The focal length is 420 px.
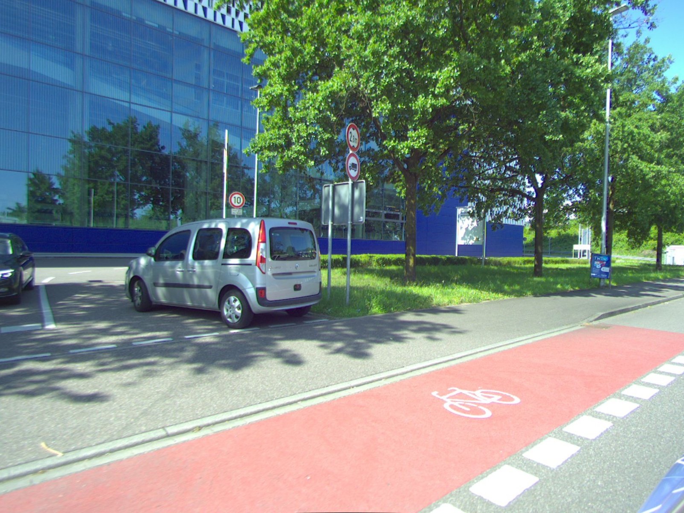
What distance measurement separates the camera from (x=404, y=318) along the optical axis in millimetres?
8296

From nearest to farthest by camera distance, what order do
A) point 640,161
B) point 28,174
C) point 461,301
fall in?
point 461,301 → point 640,161 → point 28,174

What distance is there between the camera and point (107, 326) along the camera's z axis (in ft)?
22.5

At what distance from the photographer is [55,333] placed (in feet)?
20.8

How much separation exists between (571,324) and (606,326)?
25.0 inches

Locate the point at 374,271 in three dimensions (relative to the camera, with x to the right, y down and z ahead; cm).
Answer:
(152, 69, 1987)

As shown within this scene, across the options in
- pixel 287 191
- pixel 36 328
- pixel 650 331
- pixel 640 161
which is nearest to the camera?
pixel 36 328

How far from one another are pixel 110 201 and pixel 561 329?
43.5 meters

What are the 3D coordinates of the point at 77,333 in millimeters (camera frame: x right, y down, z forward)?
(-3880, 1087, 6322)

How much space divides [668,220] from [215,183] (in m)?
42.0

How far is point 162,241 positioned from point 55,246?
22.6m

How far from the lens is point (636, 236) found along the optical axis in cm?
3632

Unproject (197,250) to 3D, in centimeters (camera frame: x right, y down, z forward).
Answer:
(-257, -11, 760)

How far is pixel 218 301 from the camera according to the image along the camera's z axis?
712cm

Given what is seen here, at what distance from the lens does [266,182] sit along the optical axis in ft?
199

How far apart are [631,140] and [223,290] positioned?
1809 cm

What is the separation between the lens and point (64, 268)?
1858 centimetres

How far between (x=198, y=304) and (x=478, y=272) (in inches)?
703

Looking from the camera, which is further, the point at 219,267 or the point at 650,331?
the point at 650,331

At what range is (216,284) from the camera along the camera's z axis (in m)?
7.09

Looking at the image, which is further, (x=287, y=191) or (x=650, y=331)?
(x=287, y=191)

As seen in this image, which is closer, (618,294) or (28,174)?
(618,294)

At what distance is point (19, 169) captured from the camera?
2474 cm
